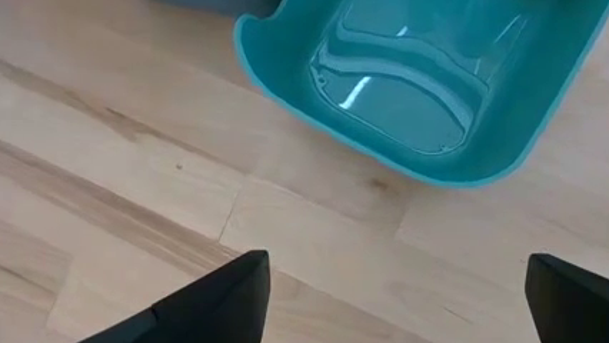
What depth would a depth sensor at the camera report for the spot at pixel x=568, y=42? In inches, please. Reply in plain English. Looks like 8.6 inches.
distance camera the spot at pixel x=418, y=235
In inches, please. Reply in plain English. Maybe 10.7 inches.
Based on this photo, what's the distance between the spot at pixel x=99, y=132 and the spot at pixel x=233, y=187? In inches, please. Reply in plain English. It's about 3.7 inches.
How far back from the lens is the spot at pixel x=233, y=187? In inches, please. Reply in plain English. Estimated at 11.6 inches.
